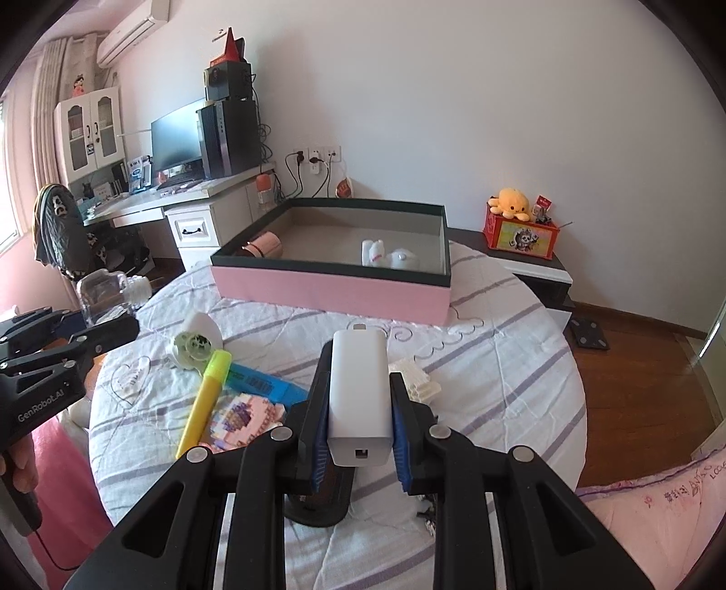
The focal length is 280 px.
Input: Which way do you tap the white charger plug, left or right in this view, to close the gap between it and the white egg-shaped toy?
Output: left
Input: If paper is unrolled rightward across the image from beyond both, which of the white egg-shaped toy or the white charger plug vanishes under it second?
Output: the white charger plug
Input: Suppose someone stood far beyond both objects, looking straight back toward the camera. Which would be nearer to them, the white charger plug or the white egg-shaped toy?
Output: the white egg-shaped toy
